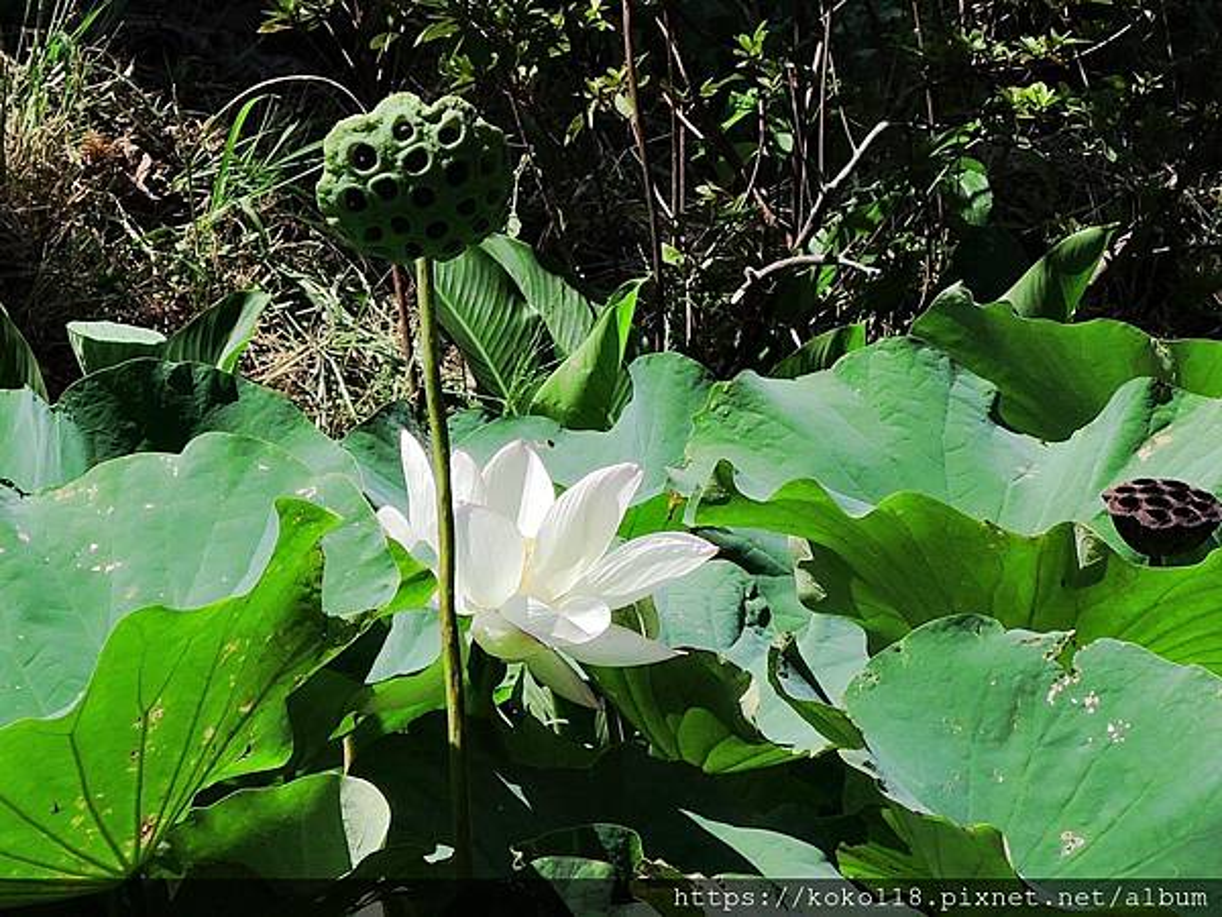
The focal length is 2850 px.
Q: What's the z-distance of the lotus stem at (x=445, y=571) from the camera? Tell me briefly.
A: 1.44 metres.
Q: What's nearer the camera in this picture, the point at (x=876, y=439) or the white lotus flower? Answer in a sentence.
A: The white lotus flower is the nearer one.
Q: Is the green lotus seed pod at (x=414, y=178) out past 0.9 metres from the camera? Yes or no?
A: yes
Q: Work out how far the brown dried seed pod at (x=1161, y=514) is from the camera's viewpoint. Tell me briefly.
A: Roughly 1.80 metres from the viewpoint.
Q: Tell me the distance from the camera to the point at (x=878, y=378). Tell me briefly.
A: Around 2.10 metres.
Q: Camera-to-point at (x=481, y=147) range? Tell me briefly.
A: Roughly 1.42 metres from the viewpoint.
